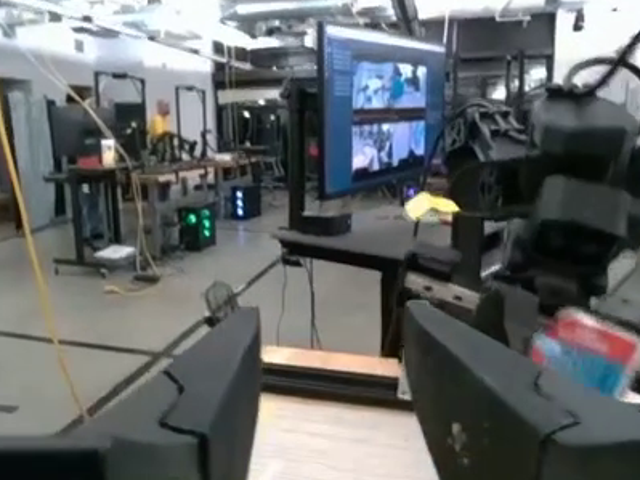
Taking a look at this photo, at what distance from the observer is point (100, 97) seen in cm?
511.7

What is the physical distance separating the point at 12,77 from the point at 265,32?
284.9 centimetres

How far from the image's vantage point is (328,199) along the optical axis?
4.171 feet

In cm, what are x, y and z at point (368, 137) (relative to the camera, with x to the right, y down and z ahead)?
(12.2, -26.6, 135.1)

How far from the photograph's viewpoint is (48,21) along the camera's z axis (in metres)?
5.274

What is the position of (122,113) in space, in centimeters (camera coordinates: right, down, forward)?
(-171.0, -109.8, 434.8)

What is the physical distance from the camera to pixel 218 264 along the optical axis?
14.914 ft

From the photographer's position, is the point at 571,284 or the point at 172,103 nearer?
the point at 571,284

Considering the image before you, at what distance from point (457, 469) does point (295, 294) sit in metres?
3.724

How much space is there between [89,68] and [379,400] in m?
5.776

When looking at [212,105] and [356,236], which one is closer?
[356,236]

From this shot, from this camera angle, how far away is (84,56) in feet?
17.959

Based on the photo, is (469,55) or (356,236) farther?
(469,55)

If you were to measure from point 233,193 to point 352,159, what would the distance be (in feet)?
15.814

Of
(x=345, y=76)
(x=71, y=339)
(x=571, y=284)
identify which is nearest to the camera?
(x=571, y=284)

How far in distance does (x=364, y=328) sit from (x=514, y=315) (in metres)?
2.932

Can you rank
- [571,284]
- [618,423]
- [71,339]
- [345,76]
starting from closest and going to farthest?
[618,423] → [571,284] → [345,76] → [71,339]

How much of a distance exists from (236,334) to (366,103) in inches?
50.60

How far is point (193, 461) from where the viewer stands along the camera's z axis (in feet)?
0.186

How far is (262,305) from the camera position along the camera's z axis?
11.758 feet

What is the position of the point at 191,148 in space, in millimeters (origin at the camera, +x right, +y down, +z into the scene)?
(-1370, -974, 5422)

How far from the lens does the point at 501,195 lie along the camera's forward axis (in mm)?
443

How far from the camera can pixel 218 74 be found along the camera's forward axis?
5.681 metres
